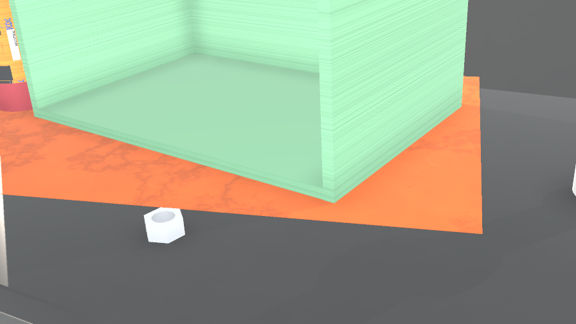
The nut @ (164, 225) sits 57.2 cm from the camera.
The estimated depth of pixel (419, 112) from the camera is 74.3 cm.
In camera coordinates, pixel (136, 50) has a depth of 99.1 cm.
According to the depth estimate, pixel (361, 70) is 61.7 cm from the camera.
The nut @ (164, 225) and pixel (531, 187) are 34.7 cm apart.
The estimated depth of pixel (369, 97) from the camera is 64.0 cm.
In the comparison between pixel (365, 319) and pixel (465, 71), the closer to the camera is pixel (365, 319).
